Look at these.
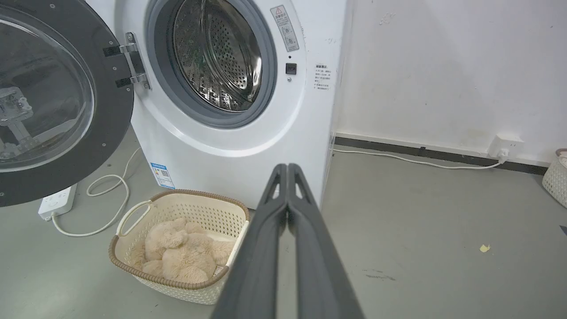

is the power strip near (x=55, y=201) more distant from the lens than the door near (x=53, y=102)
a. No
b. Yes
b.

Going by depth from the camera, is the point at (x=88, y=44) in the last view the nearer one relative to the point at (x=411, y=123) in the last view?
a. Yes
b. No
a.

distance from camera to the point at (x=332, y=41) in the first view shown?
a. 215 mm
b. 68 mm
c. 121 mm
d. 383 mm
d.

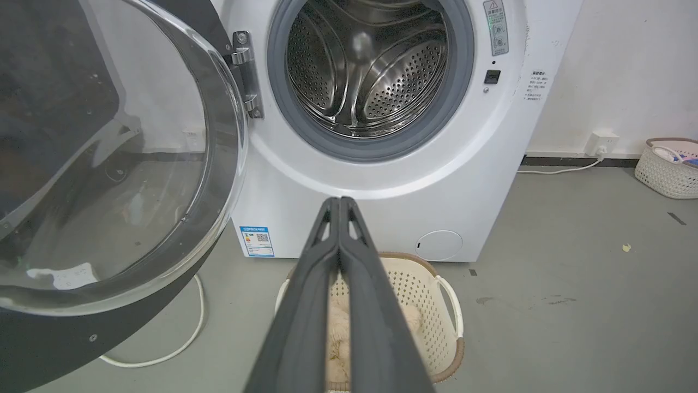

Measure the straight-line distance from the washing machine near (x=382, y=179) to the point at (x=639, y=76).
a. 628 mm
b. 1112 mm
b.

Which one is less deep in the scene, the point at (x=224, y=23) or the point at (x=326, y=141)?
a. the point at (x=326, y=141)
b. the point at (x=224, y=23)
b.

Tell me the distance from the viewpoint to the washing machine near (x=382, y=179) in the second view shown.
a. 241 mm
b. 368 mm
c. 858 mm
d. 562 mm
d.

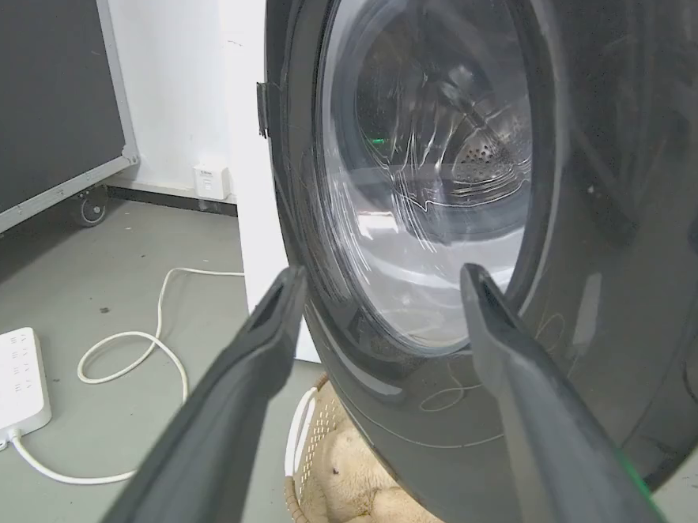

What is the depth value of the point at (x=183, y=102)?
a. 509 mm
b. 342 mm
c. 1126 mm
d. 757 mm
c.

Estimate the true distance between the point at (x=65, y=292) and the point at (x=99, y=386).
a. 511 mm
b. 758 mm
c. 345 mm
c.

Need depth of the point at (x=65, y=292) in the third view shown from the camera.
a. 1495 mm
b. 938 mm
b.

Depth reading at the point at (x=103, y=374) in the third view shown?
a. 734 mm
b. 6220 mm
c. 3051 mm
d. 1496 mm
a.

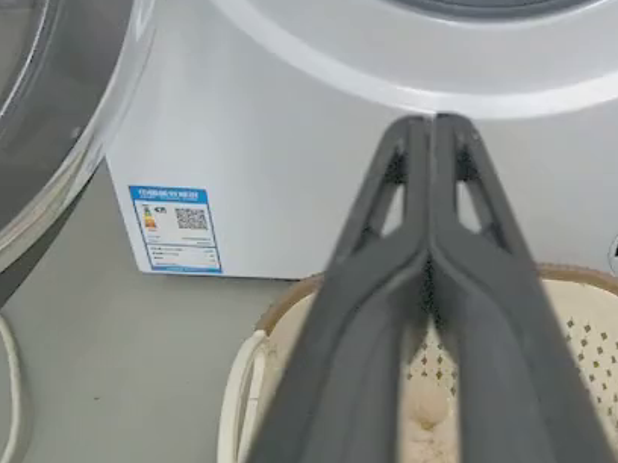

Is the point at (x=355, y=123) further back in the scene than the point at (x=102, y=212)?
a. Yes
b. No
b.

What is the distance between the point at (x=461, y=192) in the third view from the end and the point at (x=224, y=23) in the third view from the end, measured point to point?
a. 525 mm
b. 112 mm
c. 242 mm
a.

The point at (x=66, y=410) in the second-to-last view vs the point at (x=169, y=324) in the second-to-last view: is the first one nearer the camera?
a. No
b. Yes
b.

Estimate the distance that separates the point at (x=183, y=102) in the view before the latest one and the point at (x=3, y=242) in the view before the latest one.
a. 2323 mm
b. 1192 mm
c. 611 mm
c.

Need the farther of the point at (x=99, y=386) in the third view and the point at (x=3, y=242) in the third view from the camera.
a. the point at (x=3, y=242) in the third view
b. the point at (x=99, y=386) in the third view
a.

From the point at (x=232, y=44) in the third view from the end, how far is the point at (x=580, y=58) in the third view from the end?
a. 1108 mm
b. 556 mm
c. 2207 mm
a.

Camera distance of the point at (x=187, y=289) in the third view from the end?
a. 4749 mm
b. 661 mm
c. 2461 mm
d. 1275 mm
b.

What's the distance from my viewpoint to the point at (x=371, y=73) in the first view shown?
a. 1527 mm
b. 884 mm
b.

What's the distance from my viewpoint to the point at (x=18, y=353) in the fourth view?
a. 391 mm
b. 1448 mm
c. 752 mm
c.

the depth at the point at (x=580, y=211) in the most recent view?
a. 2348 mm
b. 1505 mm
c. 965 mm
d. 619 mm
d.

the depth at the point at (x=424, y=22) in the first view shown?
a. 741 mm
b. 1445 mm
a.

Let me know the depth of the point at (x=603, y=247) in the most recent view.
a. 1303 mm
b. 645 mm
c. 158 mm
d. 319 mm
b.

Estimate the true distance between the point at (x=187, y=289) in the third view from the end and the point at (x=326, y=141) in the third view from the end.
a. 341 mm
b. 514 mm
b.

